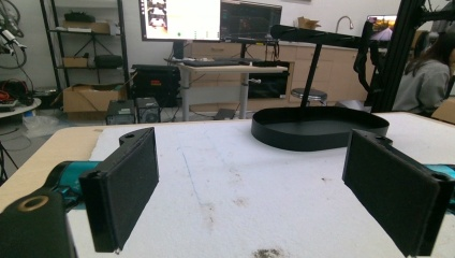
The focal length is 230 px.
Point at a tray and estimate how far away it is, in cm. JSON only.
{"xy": [310, 128], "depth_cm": 49.9}
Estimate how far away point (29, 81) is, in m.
2.67
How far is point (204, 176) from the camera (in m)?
0.30
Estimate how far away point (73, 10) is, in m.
2.63
